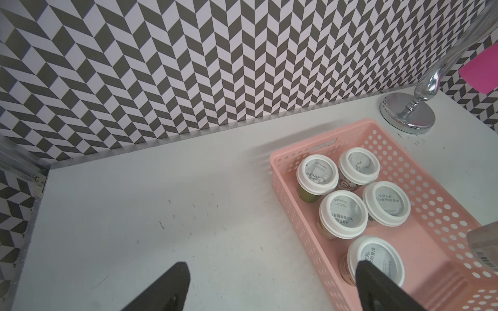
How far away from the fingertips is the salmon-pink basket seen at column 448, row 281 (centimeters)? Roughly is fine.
The gap is 41 cm.
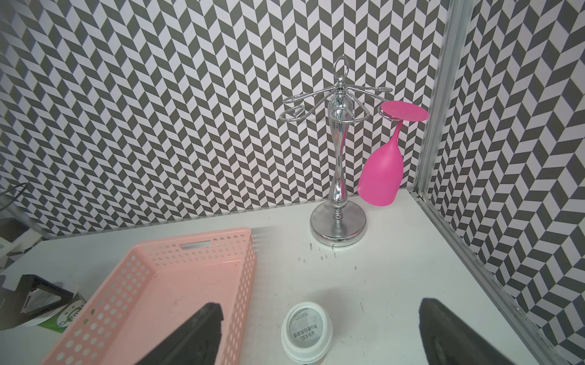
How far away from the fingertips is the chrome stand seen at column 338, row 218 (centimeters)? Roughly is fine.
The gap is 43 cm.
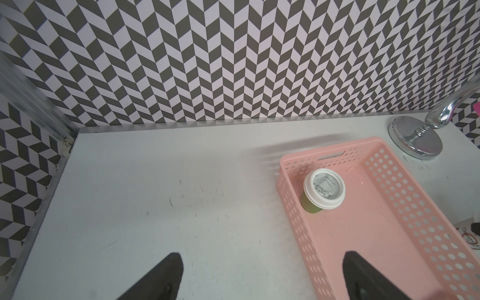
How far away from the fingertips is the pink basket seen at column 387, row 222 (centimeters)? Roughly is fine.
The gap is 40 cm.
